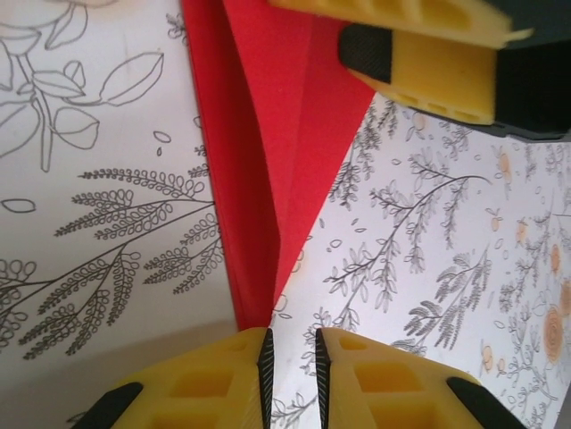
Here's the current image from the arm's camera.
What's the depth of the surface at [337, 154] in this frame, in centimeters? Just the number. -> 12.8
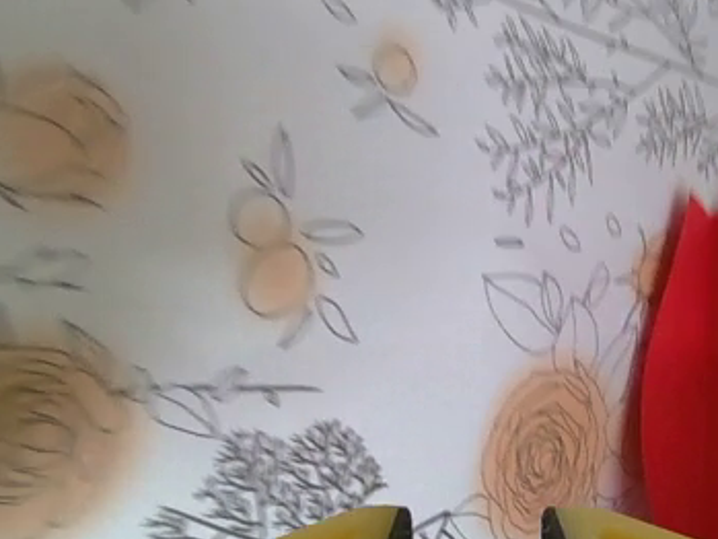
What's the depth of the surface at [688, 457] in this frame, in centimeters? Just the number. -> 19.4
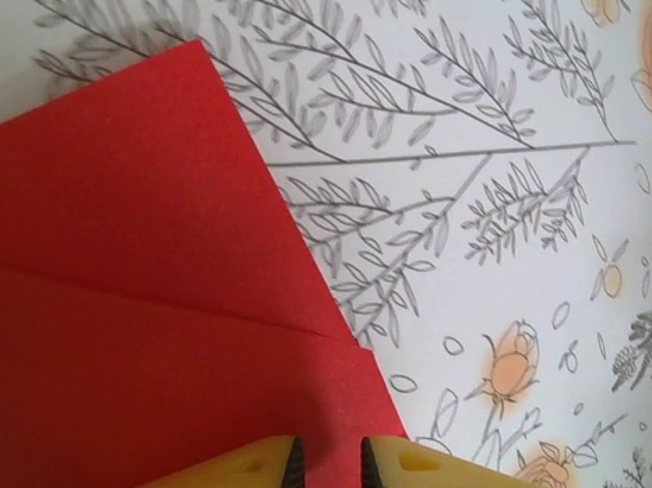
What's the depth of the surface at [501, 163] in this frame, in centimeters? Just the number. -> 12.7
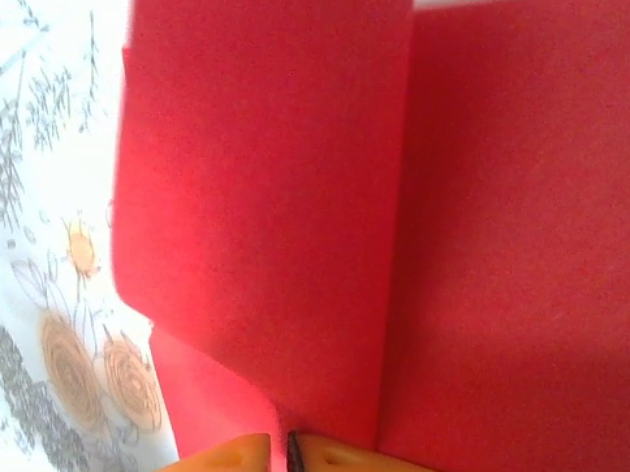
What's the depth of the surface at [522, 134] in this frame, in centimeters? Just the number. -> 5.5
